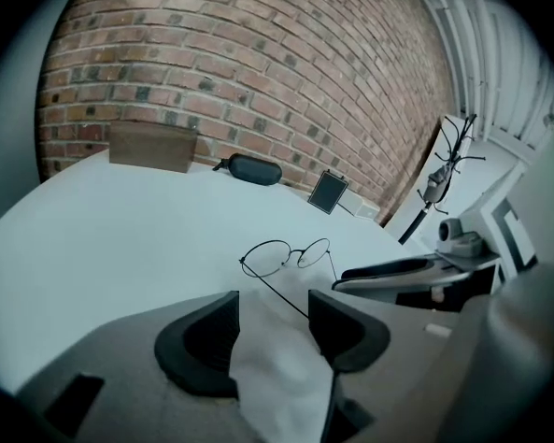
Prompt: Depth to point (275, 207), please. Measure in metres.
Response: 0.334 m

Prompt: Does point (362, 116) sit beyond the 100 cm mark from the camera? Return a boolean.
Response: false

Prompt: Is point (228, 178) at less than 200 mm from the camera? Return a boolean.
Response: false

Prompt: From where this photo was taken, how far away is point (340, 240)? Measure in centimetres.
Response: 32.9 cm

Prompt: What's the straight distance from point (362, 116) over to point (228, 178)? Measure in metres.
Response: 0.634 m

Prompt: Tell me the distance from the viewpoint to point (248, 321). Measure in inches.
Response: 4.3 in

